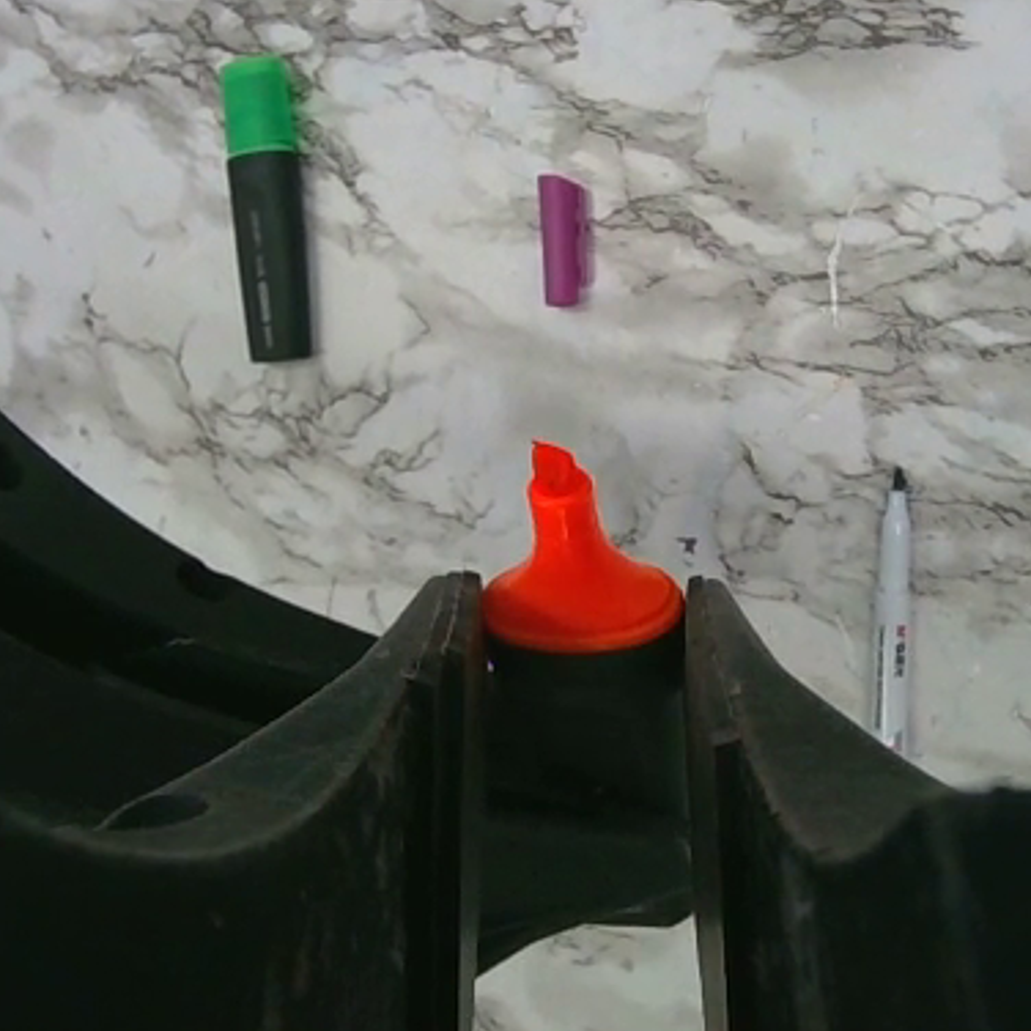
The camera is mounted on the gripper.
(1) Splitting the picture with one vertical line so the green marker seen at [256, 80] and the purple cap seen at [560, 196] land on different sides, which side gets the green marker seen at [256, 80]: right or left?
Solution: left
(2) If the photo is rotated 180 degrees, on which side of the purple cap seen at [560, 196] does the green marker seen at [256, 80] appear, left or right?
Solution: right
